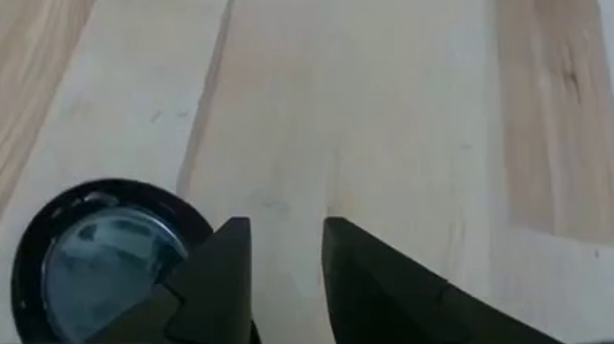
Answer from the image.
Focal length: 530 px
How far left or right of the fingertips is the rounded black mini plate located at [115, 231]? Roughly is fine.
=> Left by 0.04 m.
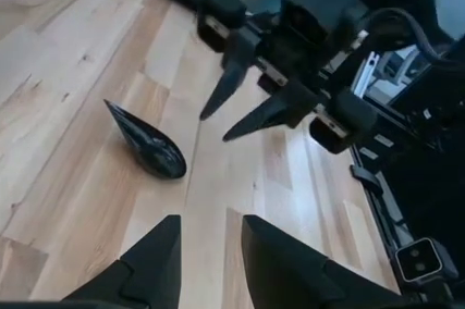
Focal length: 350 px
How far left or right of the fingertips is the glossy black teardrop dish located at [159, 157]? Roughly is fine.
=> Left by 0.03 m.
